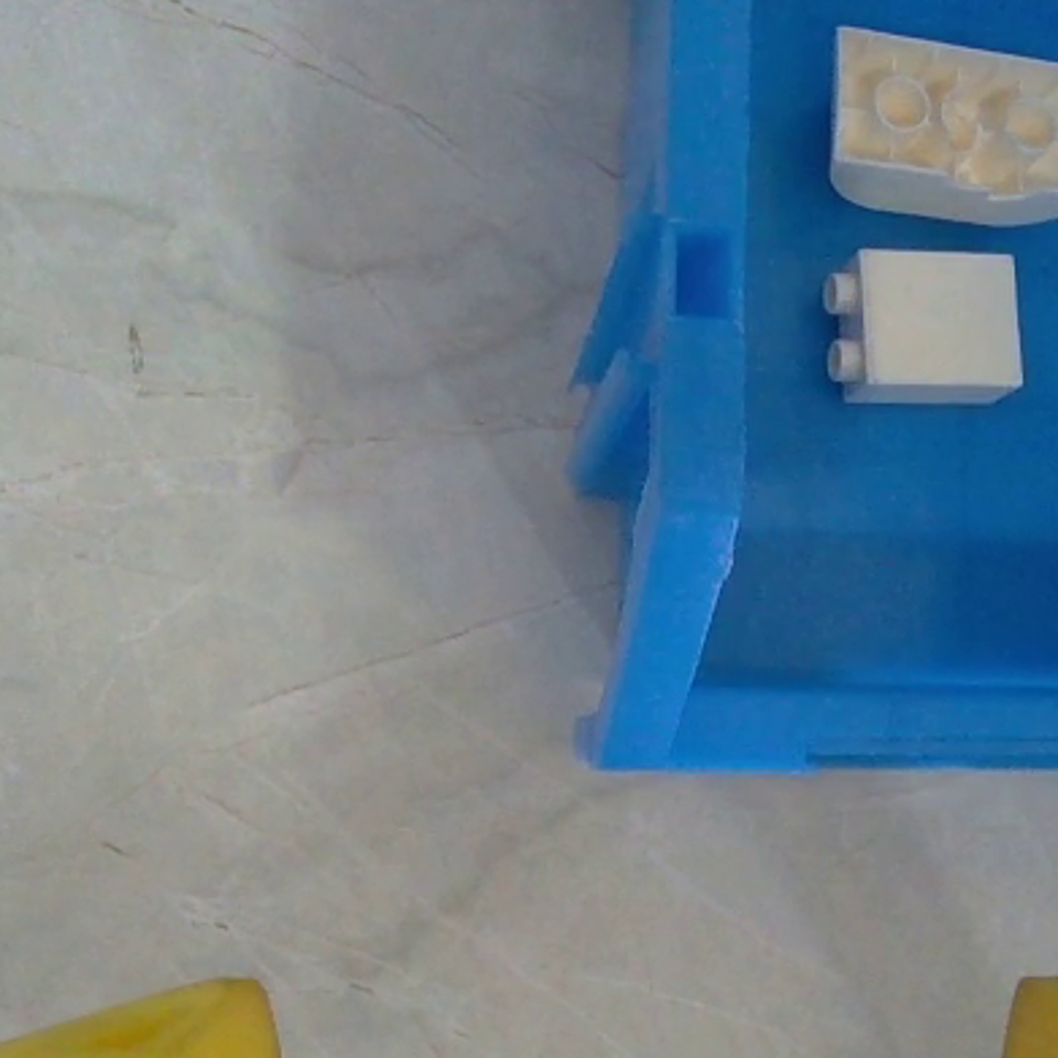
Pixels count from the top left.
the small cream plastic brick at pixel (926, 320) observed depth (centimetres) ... 24.2
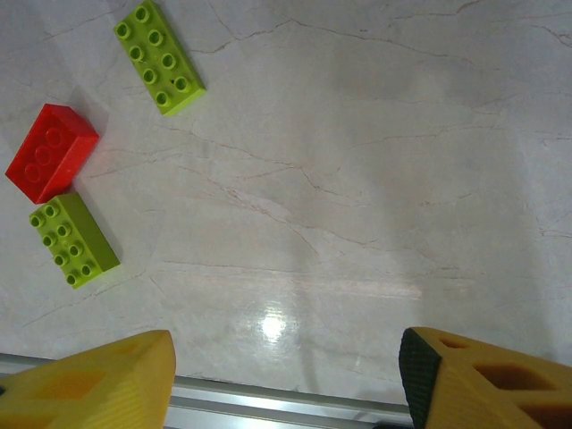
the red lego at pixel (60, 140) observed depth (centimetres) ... 23.0
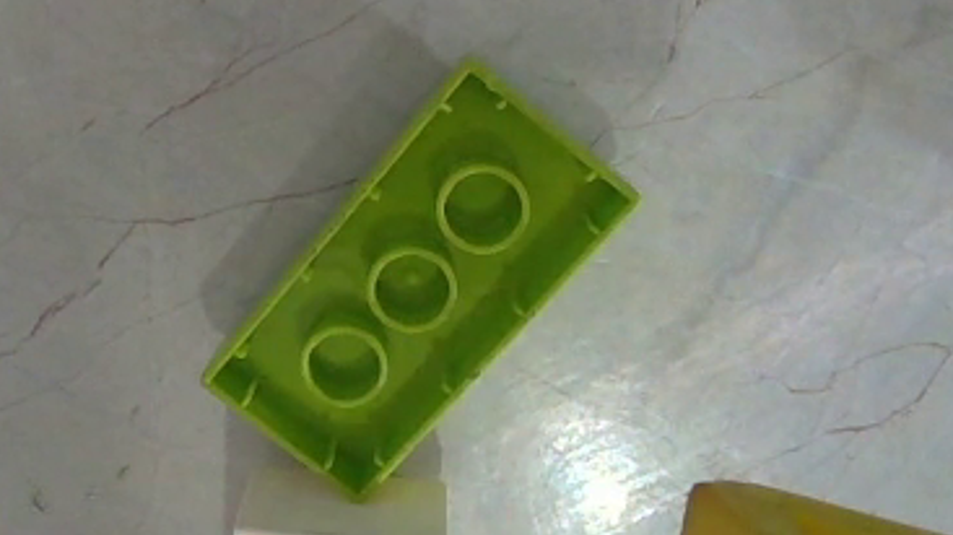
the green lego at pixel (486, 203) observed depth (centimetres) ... 14.8
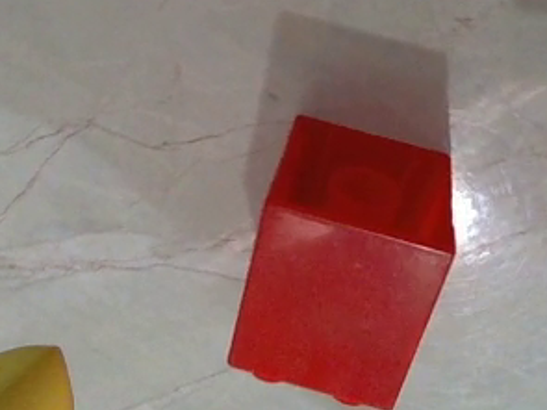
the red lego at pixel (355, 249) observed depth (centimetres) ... 11.8
